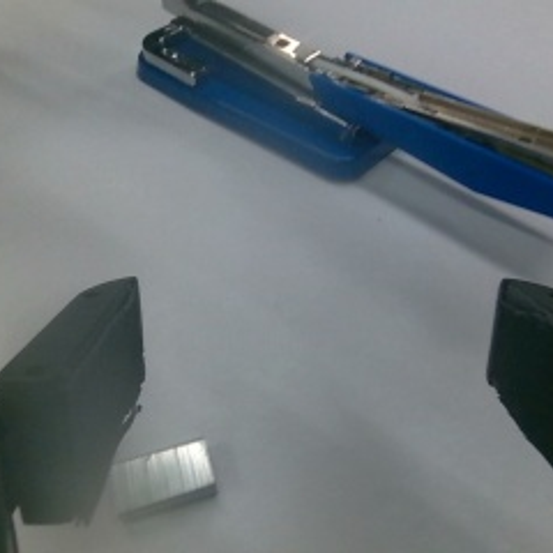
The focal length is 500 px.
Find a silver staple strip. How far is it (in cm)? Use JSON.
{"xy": [164, 478], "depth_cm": 12.5}
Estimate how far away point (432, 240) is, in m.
0.18
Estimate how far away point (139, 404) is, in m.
0.14
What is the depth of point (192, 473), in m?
0.12
